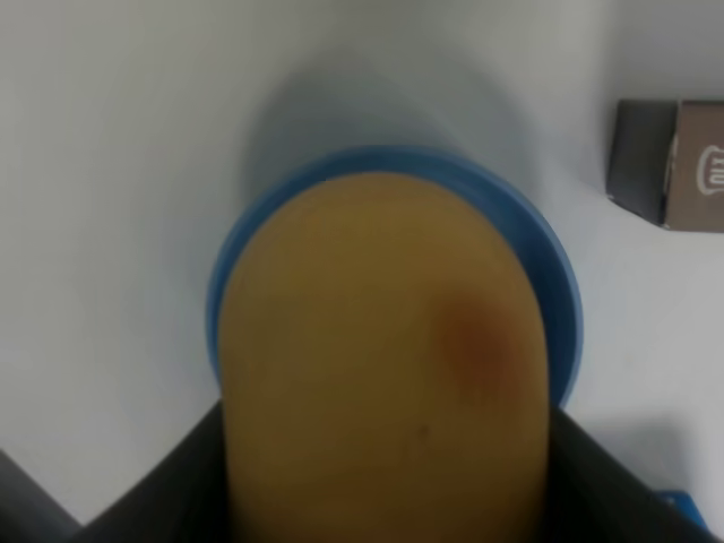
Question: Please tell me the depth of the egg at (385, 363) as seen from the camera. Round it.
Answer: 0.08 m

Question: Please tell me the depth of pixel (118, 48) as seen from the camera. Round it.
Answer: 0.24 m

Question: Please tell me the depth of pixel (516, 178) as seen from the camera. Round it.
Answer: 0.24 m

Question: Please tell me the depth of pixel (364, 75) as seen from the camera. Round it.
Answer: 0.24 m

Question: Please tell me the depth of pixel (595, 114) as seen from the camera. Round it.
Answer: 0.24 m

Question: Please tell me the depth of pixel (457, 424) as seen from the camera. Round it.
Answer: 0.08 m

